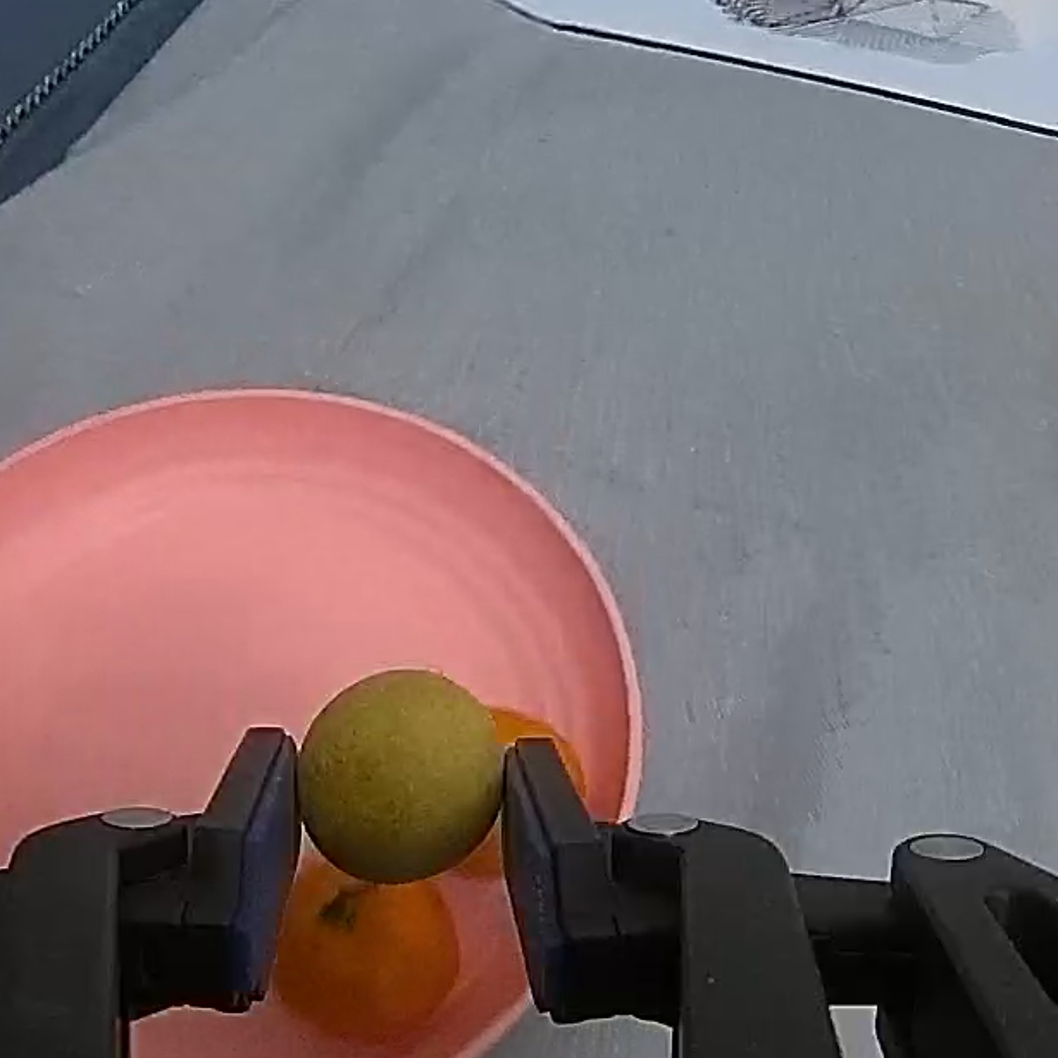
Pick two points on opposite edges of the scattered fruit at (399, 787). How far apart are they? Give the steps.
True size: about 2.4 cm
Edge pixels: (399, 671), (399, 883)
Size in pixels = 883 - 671 = 212 px
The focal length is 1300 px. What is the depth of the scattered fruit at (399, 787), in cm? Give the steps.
Depth = focal length * true size / size in pixels = 1300 * 2.4 / 212 = 14.7 cm
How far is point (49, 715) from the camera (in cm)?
30.6
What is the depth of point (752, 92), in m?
0.449
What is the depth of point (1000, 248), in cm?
38.3
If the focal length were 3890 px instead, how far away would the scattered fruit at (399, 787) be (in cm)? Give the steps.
Depth = focal length * true size / size in pixels = 3890 * 2.4 / 212 = 44.0 cm
